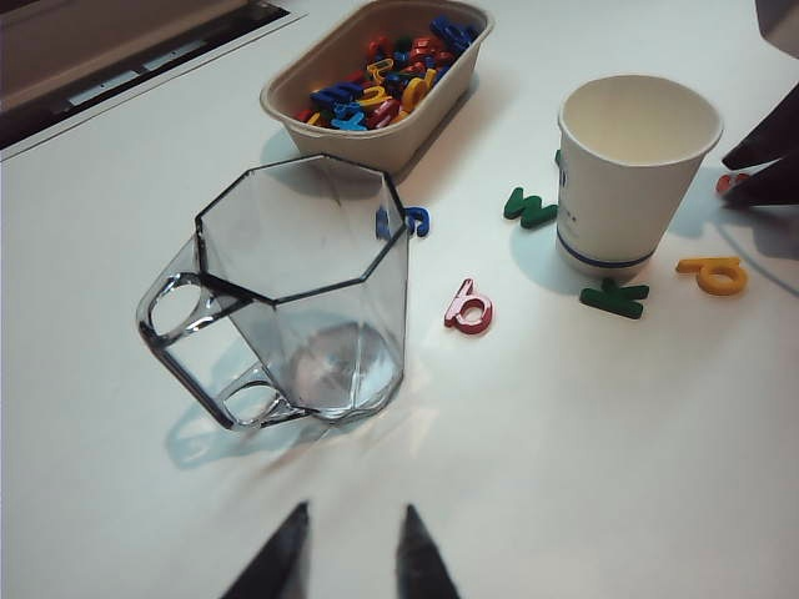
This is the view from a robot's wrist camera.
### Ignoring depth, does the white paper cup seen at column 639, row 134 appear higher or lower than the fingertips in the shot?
higher

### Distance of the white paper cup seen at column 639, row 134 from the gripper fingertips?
~274 millimetres

